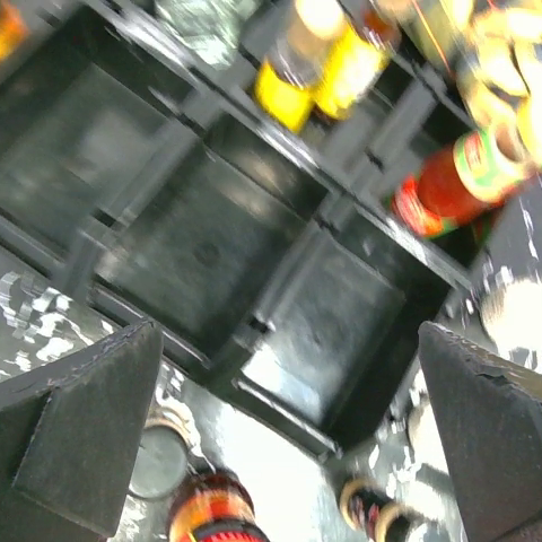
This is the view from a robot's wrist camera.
fingertip advance needed to reach the sauce bottle located at column 290, row 72 ... 0.21 meters
